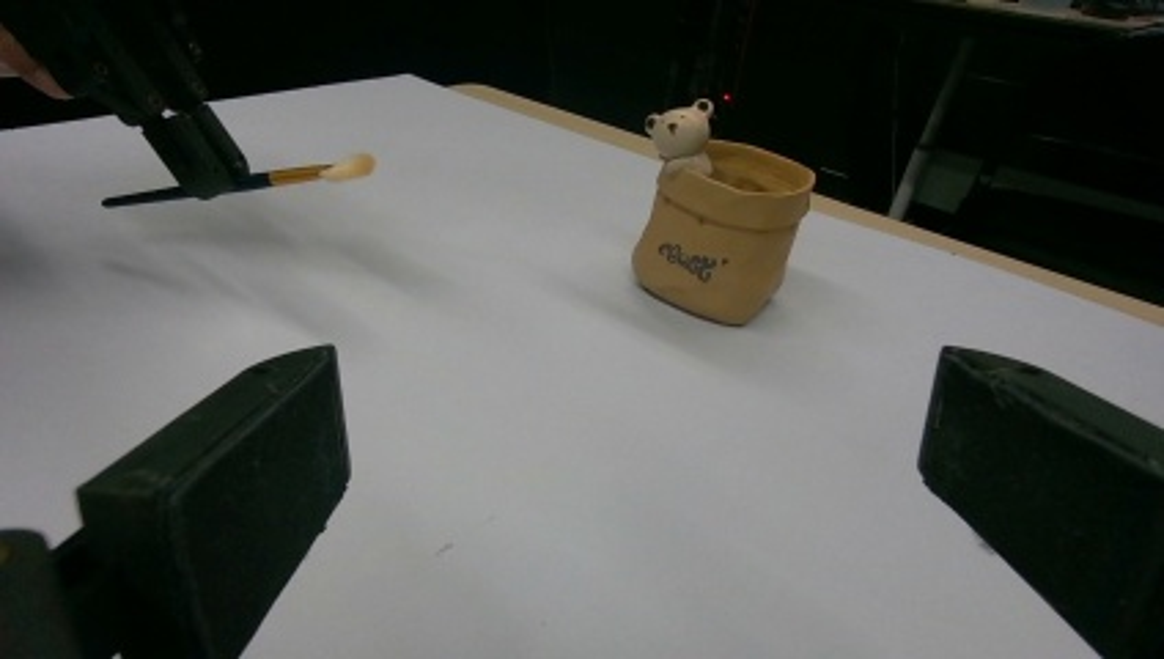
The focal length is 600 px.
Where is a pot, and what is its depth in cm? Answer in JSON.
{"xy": [720, 234], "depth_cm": 29.3}
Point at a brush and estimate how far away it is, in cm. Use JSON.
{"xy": [308, 174], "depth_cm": 28.6}
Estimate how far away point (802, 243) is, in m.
0.41
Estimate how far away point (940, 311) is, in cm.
35.1
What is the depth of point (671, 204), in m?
0.30
